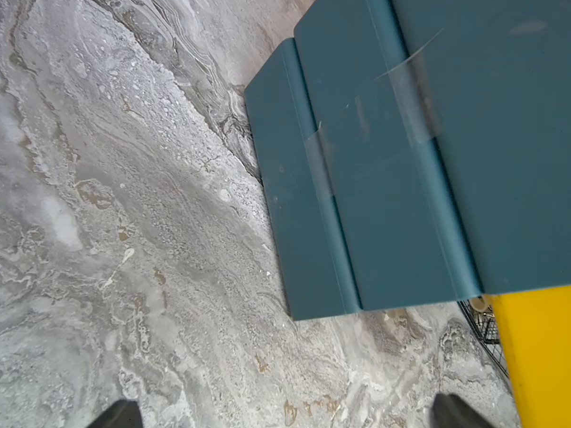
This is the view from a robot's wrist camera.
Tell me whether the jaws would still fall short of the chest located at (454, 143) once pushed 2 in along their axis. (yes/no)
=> Yes
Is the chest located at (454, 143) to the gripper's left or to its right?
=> Right
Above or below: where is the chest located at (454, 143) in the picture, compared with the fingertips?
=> Above
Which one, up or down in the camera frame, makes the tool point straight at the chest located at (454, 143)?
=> Up
